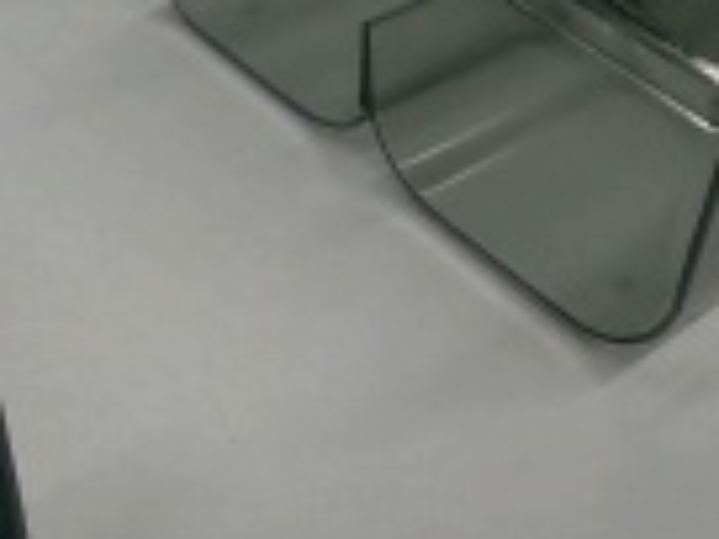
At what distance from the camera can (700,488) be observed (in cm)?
14.6

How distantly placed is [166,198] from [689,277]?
8.2 centimetres

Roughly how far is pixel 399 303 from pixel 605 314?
3.0 cm

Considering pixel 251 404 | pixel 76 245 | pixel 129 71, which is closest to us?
pixel 251 404

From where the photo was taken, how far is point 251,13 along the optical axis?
196mm

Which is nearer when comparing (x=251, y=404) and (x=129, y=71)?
(x=251, y=404)

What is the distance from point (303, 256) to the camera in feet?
0.576

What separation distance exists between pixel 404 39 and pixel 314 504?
0.216 ft

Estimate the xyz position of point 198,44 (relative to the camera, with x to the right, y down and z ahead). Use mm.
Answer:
(-27, -39, 213)

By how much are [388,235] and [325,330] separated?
0.022 metres

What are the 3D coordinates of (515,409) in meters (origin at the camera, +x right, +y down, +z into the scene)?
(0.021, 0.019, 0.155)

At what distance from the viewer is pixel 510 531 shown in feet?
0.463

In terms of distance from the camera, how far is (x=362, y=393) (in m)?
0.157

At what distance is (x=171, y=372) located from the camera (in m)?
0.159

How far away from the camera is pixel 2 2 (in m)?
0.220

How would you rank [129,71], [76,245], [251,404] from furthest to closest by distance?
[129,71]
[76,245]
[251,404]

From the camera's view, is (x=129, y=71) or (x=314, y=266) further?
(x=129, y=71)

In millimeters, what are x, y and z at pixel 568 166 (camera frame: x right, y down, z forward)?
(27, -13, 150)

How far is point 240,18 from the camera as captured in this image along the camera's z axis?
20.0cm

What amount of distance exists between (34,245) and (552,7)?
0.084 meters

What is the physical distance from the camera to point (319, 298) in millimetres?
169
